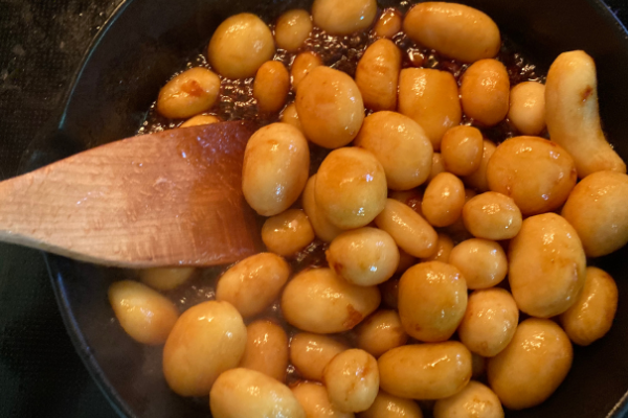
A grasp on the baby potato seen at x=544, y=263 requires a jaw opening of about three centimetres.
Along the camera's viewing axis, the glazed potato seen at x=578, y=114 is thirty-two centimetres out.
